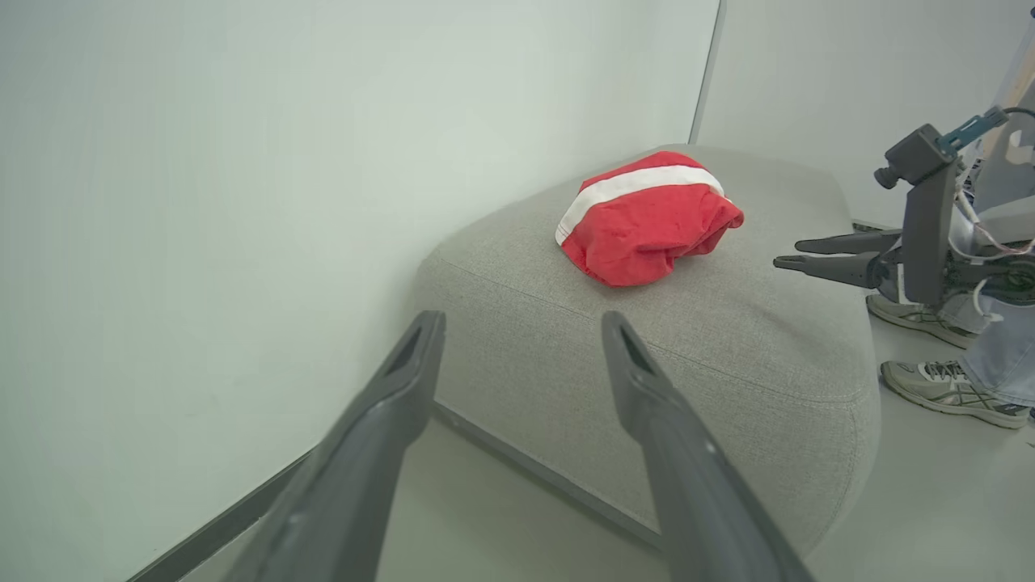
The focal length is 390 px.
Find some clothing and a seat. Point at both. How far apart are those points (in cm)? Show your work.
Clothing: at (647, 217), depth ≈ 39.7 cm
Seat: at (728, 340), depth ≈ 36.9 cm
Gap in the image plane ≈ 13.8 cm
Depth gap = 39.7 − 36.9 = 2.8 cm
Straight-line distance = √(gap in the image plane² + depth gap²) = √(13.8² + 2.8²) = 14.1 cm
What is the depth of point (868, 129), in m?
1.240
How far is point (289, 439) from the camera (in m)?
0.523
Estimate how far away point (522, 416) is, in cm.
47.9
